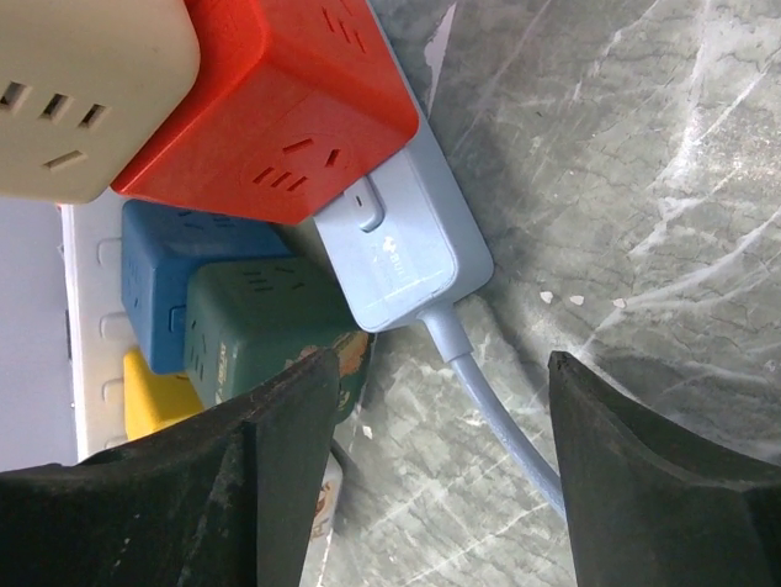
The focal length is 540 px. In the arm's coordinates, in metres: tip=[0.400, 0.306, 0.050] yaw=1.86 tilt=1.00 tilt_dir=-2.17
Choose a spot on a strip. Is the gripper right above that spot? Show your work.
Strip: at (405, 254)
Spot straight below the gripper: (521, 338)
Offset right in the image ~ -0.021 m
Offset up in the image ~ 0.028 m
Image right, in the arm's axes = (cos(yaw), sin(yaw)) = (cos(1.86), sin(1.86)) = (-0.285, 0.958)
Image up, in the arm's axes = (-sin(yaw), cos(yaw)) = (-0.958, -0.285)
Move = offset right * image right + offset up * image up = -0.021 * (-0.285, 0.958) + 0.028 * (-0.958, -0.285) = (-0.021, -0.028) m
Target = tip + move = (0.400, 0.306) + (-0.021, -0.028) = (0.379, 0.278) m
Length of the move = sqrt((-0.021)**2 + (-0.028)**2) = 0.035 m
Lined up (within 0.02 m)? 0.035 >= 0.02, so no
